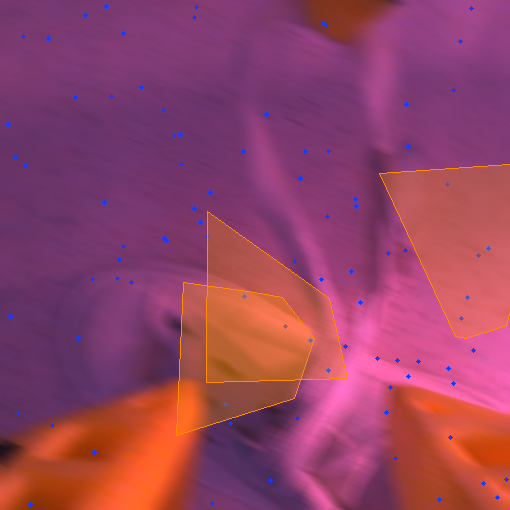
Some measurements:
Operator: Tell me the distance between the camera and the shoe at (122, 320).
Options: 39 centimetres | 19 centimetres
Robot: 19 centimetres
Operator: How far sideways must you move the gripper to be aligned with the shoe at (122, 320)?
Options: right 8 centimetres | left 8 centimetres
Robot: left 8 centimetres
